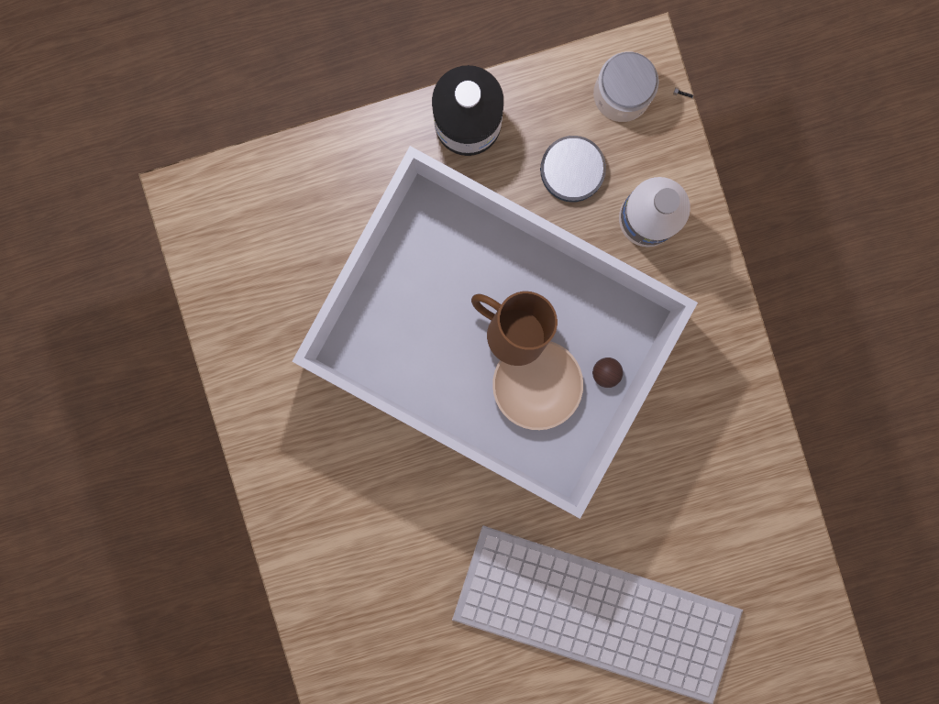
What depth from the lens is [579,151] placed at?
3.012 metres

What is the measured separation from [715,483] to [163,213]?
80.8 cm

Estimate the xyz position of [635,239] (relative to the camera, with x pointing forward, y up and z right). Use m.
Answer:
(2.982, 0.145, 0.214)

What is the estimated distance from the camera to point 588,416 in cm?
304.0

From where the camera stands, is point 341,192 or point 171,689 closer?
point 341,192

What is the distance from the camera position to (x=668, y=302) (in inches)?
114.29

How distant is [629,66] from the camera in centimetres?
290.6

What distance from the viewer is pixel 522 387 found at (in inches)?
119.56

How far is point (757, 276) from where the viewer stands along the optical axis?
3974 millimetres

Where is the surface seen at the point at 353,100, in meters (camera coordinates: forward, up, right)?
(3.978, 0.432, -0.199)

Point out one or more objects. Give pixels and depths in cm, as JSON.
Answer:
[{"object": "can", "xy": [573, 169], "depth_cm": 301.2}, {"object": "jar", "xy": [625, 86], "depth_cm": 290.6}]

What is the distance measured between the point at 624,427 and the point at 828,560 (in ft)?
1.315

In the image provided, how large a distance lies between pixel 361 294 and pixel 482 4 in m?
1.086

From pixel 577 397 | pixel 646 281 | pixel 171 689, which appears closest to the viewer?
pixel 646 281

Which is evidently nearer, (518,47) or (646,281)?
(646,281)

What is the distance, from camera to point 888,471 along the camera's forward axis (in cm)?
397.1

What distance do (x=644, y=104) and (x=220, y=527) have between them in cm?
138.2

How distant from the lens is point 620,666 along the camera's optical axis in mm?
3023
